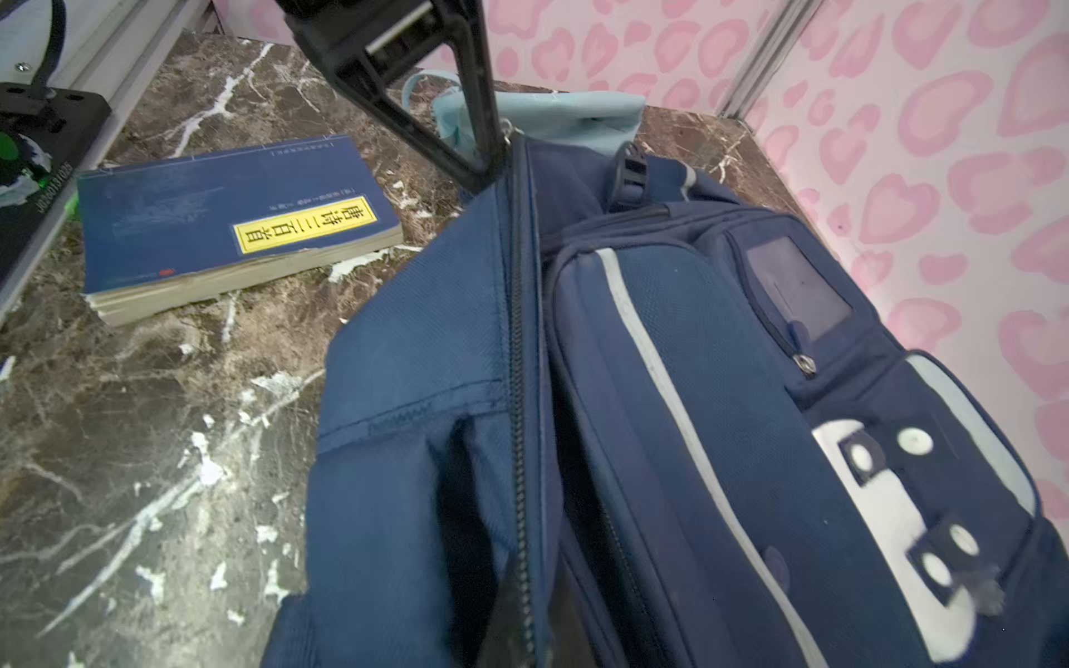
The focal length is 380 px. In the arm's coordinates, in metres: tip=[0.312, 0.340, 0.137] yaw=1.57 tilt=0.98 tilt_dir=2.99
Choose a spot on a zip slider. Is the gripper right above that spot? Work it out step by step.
Zip slider: at (799, 335)
Going straight down, the gripper lands at: (527, 548)
Offset right in the picture ~ 0.214 m
Offset up in the picture ~ 0.123 m
Picture right, in the arm's axes = (cos(yaw), sin(yaw)) = (cos(1.57), sin(1.57)) = (0.001, 1.000)
Picture up, in the arm's axes = (-sin(yaw), cos(yaw)) = (-1.000, 0.001)
Move = offset right * picture right + offset up * picture up = 0.214 * (0.001, 1.000) + 0.123 * (-1.000, 0.001) = (-0.123, 0.214) m
New position = tip + move = (0.312, 0.340) + (-0.123, 0.214) = (0.189, 0.554) m
Length of the move = sqrt((-0.123)**2 + 0.214**2) = 0.247 m
Lined up (within 0.02 m)? 0.247 >= 0.02, so no
